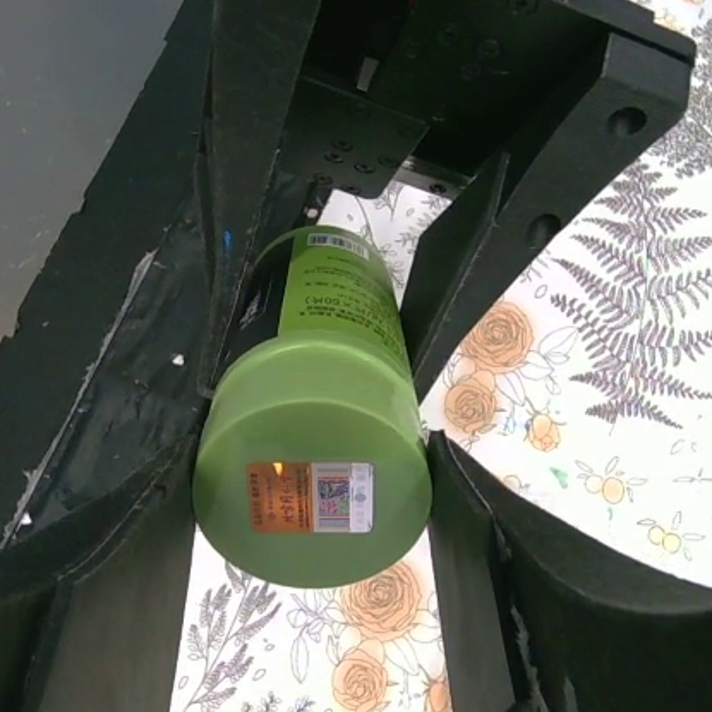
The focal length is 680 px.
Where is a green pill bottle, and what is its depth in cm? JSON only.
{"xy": [311, 496], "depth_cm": 13.5}
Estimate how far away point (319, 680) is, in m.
0.320
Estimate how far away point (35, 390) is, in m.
0.359
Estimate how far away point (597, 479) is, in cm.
33.9
